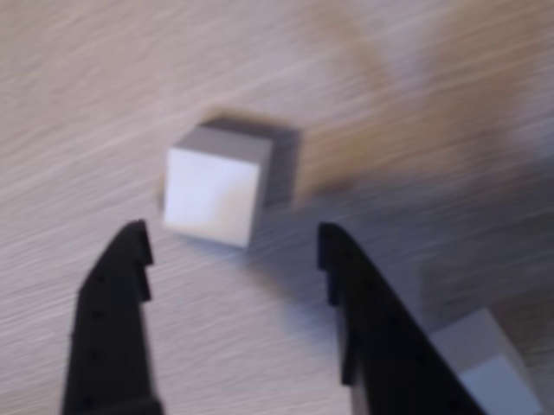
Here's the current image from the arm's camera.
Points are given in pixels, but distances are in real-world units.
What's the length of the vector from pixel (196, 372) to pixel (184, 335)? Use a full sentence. Taking depth into account, pixel (196, 372) and pixel (184, 335) are 1.9 cm apart.
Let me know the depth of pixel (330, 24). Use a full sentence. From the viewpoint of this photo, pixel (330, 24) is 10.7 cm away.
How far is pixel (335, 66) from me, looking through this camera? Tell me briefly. The z-distance from the camera to pixel (335, 66) is 11.1 cm.
